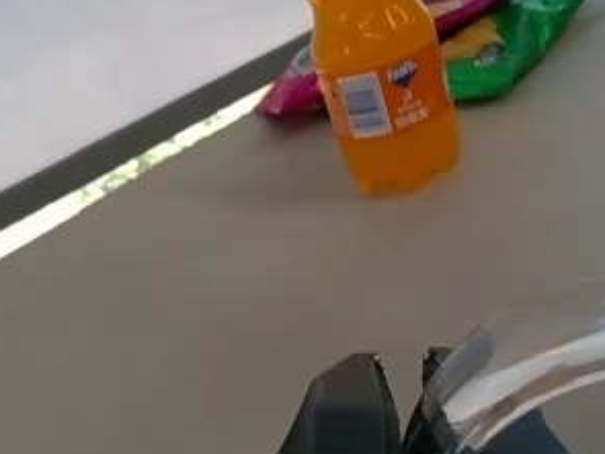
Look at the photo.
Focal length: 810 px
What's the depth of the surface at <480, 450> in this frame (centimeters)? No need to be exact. 7 cm
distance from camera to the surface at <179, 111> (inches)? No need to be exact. 31 in
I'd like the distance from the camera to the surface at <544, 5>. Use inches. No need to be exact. 22 in
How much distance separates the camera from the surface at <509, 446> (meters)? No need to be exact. 0.07 m
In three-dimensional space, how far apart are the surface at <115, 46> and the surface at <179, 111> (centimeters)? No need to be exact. 8 cm
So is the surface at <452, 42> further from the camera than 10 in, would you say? yes
